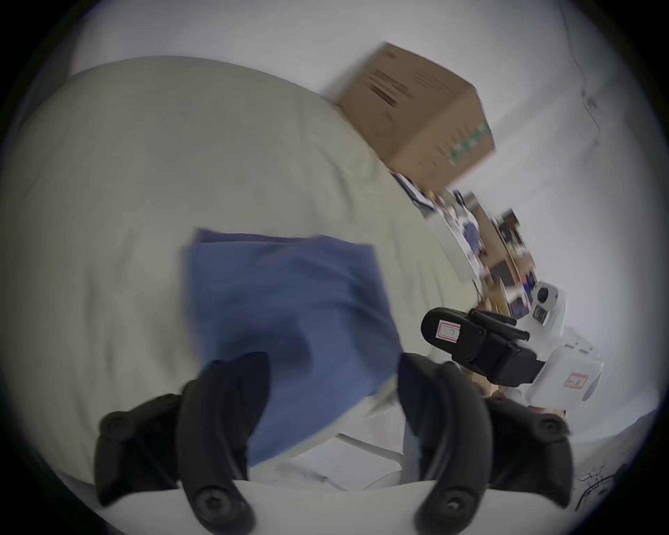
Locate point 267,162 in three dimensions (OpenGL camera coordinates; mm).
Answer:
(-109, 170, -277)

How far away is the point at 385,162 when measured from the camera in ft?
2.298

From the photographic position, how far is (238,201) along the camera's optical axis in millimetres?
212

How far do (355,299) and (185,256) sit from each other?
7.79 inches

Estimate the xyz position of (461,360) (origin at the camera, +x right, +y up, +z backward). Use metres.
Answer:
(0.114, -0.083, -0.143)

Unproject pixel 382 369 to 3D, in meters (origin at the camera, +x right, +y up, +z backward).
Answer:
(0.060, -0.129, -0.226)

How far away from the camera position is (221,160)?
22.3 cm

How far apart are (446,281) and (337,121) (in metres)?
0.701

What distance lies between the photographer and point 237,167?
9.27 inches

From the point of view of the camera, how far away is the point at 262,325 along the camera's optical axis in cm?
16.6

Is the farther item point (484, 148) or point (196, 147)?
point (484, 148)

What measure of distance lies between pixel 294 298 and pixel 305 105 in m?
0.703

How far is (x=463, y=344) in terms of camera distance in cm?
14.2

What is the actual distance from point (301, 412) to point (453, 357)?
0.147m

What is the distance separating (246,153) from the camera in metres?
0.258

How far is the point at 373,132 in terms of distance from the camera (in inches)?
28.44

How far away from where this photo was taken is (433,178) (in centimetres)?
85.5

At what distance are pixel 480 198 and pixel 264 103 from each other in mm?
2837

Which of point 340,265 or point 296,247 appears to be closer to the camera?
point 296,247

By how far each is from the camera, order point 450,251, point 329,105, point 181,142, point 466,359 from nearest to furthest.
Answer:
point 466,359
point 181,142
point 450,251
point 329,105

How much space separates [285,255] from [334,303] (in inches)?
3.07

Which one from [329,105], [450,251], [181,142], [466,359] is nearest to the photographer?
[466,359]

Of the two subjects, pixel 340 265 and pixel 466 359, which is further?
pixel 340 265
